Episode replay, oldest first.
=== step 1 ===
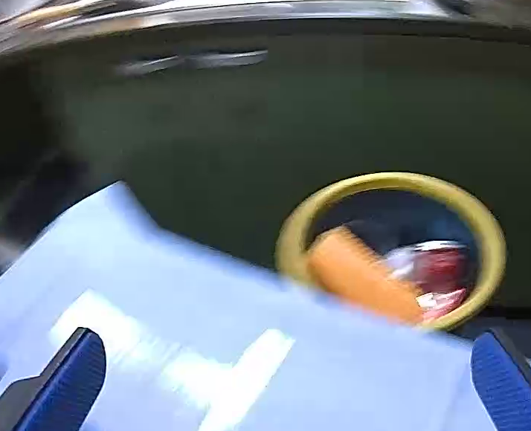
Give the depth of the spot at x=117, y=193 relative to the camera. 0.563 meters.
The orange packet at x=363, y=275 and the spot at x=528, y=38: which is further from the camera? The spot at x=528, y=38.
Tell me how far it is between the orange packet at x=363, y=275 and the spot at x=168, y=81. 0.588 meters.
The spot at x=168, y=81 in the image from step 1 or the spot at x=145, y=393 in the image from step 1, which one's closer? The spot at x=145, y=393 in the image from step 1.
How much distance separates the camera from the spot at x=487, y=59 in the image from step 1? 0.635 meters.
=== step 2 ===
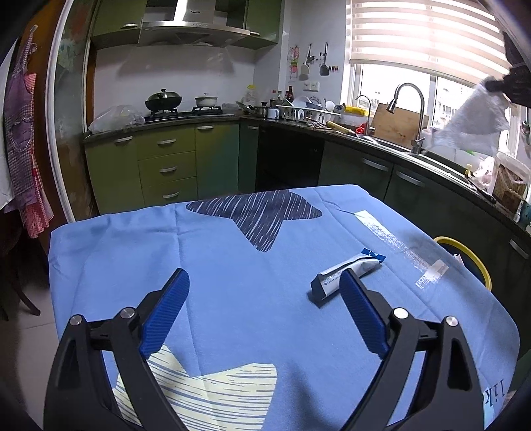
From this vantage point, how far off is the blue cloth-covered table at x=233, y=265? 0.239 meters.
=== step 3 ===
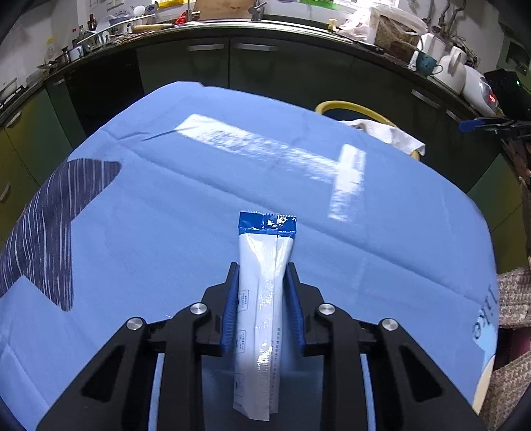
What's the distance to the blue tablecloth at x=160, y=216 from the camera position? 0.150 meters.
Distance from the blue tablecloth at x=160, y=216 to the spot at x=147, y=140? 0.104 meters.
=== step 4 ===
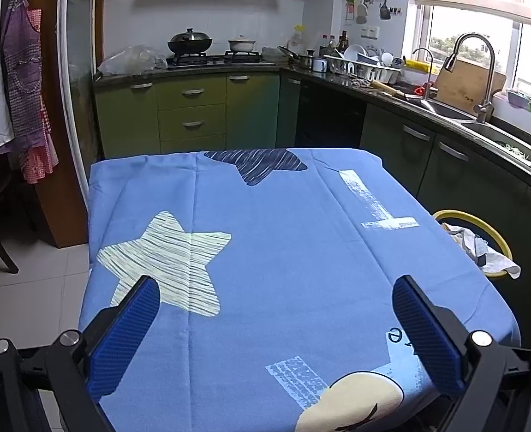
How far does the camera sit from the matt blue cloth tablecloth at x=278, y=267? 0.382 meters.
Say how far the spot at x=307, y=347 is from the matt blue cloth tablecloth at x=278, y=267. 0.127 meters.
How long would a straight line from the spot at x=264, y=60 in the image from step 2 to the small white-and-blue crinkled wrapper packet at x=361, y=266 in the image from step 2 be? 2.325 meters.
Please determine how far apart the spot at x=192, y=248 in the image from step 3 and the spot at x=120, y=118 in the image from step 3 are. 0.203 meters.
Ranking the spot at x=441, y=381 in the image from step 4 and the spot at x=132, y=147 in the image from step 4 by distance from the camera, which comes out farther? The spot at x=132, y=147 in the image from step 4.
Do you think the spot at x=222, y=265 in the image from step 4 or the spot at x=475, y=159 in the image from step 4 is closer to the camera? The spot at x=222, y=265 in the image from step 4.
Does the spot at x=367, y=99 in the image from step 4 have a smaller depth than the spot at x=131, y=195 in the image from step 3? No.
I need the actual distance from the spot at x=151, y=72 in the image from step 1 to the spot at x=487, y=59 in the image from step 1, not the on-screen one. 0.620 meters.
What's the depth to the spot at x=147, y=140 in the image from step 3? 0.192 meters.
